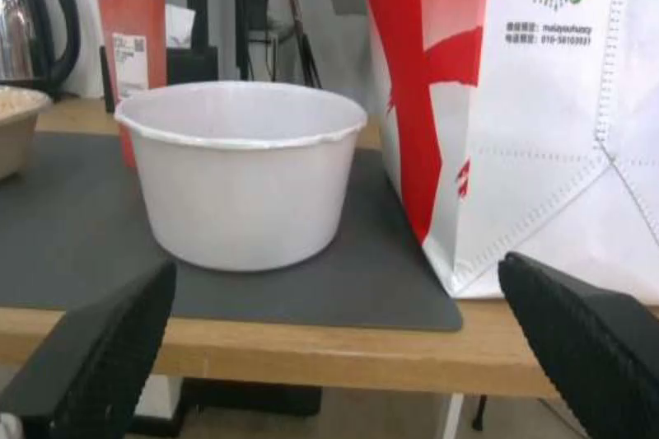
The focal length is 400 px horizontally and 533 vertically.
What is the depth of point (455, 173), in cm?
31.6
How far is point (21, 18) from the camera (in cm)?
75.6
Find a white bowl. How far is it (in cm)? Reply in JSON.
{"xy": [241, 170], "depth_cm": 29.7}
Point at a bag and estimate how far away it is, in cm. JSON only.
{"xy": [567, 111], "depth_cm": 29.1}
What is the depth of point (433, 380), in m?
0.278
